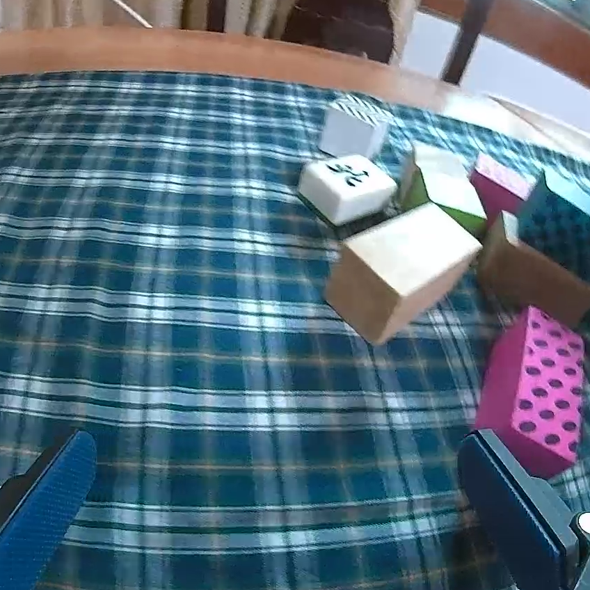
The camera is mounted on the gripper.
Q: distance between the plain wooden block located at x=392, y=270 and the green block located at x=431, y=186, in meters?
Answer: 0.073 m
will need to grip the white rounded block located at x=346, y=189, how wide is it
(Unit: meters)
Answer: 0.037 m
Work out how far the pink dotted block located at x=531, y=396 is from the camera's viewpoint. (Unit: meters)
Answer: 0.118 m
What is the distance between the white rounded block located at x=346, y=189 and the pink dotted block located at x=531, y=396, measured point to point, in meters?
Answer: 0.118 m
